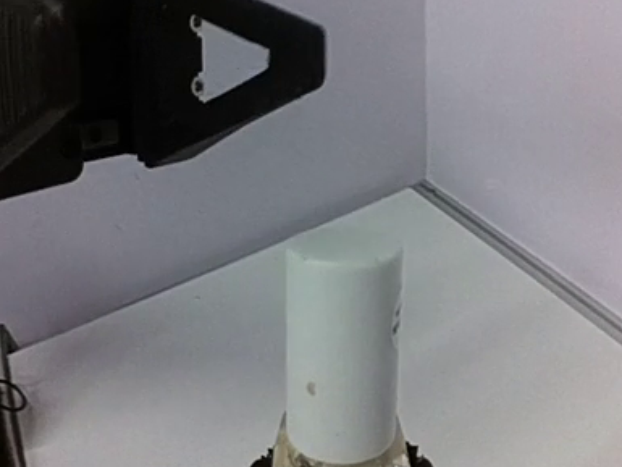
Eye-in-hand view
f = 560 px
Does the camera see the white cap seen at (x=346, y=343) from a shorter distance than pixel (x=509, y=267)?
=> yes
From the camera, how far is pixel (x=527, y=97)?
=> approx. 69.2 centimeters
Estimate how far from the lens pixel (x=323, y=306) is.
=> approx. 6.9 centimeters
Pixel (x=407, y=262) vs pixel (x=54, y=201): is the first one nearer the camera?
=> no
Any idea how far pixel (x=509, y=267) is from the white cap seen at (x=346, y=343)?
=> approx. 75.2 centimeters
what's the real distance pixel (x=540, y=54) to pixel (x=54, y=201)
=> approx. 66.0 centimeters
